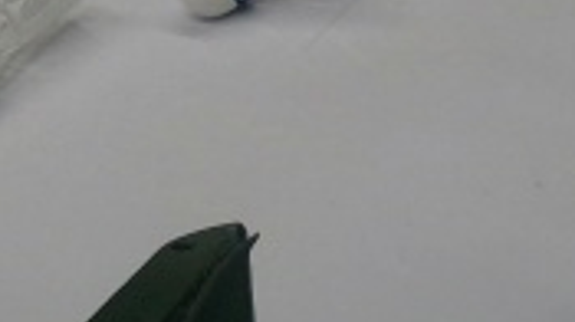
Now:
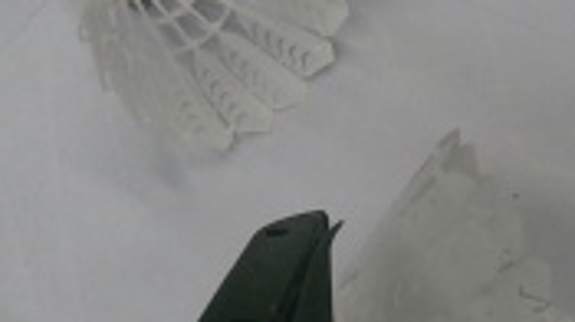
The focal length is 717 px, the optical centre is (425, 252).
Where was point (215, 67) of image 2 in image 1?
out of view
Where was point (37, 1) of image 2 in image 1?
out of view
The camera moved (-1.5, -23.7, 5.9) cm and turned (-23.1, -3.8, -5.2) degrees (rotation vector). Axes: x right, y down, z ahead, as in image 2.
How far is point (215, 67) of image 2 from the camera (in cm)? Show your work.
In image 1: out of view, so can't triangulate
Depth by eye ~ 19.2 cm
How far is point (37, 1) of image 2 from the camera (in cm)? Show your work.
In image 1: out of view, so can't triangulate
Depth by eye ~ 20.8 cm
